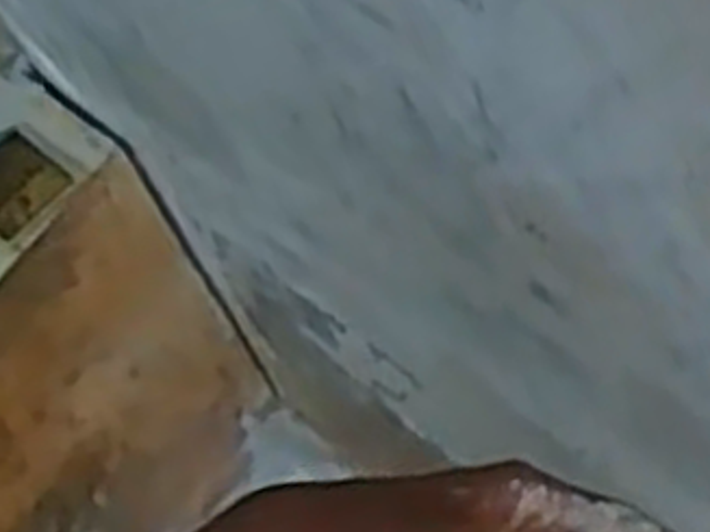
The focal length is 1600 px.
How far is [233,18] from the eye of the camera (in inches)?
34.49

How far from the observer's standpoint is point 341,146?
937mm

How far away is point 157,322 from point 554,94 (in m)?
0.801

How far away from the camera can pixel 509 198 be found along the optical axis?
2.660 ft

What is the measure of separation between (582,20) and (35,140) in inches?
27.69

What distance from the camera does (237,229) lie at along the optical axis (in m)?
1.240

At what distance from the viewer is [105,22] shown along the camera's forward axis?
104.6 cm

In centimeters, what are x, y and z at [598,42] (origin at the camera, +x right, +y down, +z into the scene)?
(9.3, -8.6, 61.1)

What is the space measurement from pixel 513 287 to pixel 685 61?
1.130ft

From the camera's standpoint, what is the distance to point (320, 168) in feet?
3.299

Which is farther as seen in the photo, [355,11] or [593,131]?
[355,11]

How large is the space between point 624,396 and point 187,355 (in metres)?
0.631

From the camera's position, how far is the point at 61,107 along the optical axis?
4.168 ft

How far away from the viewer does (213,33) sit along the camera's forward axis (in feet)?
3.029

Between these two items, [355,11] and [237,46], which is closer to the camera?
[355,11]

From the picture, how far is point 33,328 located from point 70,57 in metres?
0.227

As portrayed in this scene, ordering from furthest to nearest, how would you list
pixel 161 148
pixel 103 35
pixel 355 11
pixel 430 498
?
pixel 161 148
pixel 103 35
pixel 355 11
pixel 430 498

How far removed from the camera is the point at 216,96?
1.032 metres

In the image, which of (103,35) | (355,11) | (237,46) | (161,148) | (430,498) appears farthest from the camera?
(161,148)

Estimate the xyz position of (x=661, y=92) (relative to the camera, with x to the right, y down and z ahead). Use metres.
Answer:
(0.117, -0.067, 0.606)

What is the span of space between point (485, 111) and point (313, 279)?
18.65 inches

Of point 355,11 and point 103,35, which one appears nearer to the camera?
point 355,11

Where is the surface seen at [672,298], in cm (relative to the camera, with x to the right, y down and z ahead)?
(15.3, 1.6, 76.1)
